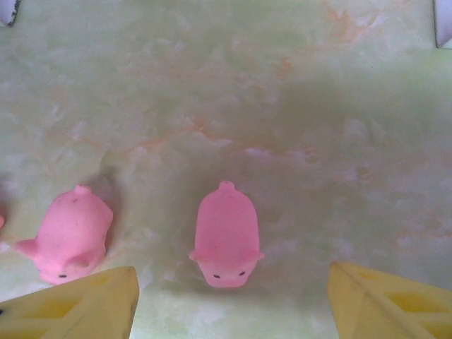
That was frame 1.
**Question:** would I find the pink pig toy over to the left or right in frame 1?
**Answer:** Left.

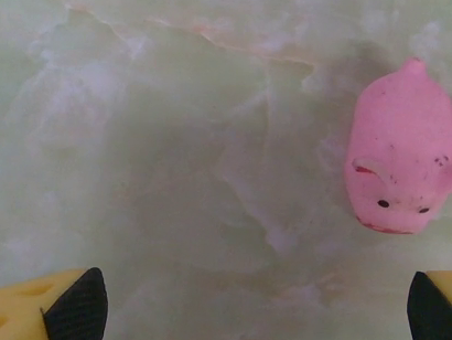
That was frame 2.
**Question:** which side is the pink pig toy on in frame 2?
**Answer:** Right.

